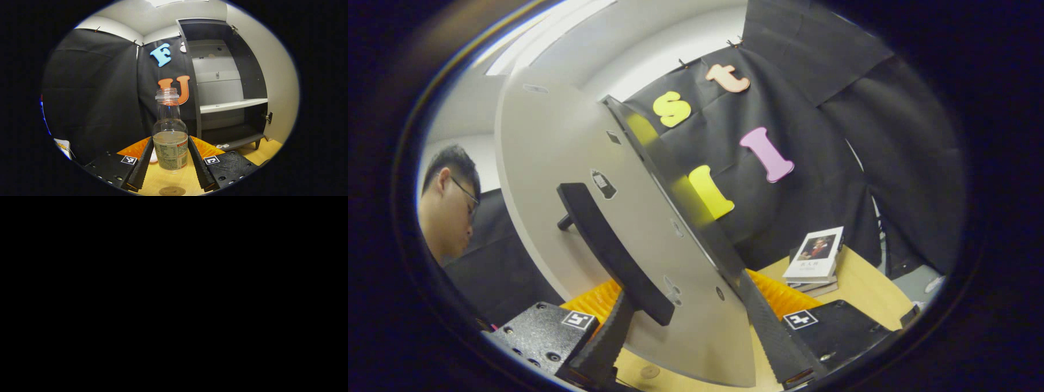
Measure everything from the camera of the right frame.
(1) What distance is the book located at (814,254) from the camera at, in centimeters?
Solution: 43.6
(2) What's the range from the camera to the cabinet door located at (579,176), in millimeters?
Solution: 183
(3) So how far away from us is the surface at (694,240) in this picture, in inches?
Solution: 15.6
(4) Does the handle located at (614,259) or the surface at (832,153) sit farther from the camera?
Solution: surface at (832,153)
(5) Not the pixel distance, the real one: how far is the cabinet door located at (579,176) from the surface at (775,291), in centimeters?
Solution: 22.8
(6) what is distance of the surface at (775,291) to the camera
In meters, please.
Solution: 0.102
